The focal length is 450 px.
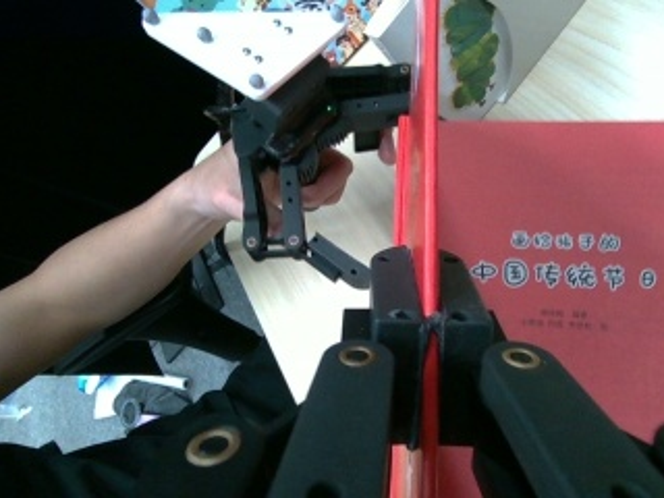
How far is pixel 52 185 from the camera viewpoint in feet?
3.898

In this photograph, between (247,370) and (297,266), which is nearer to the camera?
(297,266)

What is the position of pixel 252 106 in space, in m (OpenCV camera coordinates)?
(-0.042, -0.075, 0.243)

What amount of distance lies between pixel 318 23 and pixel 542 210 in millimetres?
143

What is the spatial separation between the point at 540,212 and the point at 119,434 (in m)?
1.680

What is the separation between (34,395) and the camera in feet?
6.367

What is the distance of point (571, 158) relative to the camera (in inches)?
8.70

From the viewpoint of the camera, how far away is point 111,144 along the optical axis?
3.894 ft

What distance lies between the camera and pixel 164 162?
1.287 metres

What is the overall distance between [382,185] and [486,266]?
0.187 m

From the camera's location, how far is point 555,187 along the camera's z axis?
0.726ft

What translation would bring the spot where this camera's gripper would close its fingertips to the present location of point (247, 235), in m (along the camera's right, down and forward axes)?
(-0.062, -0.014, 0.130)

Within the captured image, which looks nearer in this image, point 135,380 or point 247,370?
point 247,370

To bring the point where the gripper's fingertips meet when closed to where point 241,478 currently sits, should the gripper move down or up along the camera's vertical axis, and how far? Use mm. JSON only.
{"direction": "down", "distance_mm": 18}

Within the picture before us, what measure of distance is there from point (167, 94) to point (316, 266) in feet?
3.534

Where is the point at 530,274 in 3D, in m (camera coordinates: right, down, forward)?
(0.099, 0.013, 0.217)

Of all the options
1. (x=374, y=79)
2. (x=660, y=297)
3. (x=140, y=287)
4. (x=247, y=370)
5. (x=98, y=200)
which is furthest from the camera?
(x=98, y=200)

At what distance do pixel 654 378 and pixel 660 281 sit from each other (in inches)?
1.85

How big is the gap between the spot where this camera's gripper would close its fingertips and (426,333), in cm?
3.5

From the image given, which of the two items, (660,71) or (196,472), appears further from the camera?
(660,71)

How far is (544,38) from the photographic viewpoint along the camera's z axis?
333 millimetres

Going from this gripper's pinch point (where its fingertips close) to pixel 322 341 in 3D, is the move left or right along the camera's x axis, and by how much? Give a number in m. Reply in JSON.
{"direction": "left", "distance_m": 0.025}

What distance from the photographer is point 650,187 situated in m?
0.213

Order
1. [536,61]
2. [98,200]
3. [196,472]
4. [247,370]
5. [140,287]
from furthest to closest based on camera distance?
[98,200], [247,370], [140,287], [536,61], [196,472]

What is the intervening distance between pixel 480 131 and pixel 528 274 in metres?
0.080

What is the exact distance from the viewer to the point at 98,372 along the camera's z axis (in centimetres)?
110.5

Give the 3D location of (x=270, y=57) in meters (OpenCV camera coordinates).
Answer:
(-0.028, -0.088, 0.210)
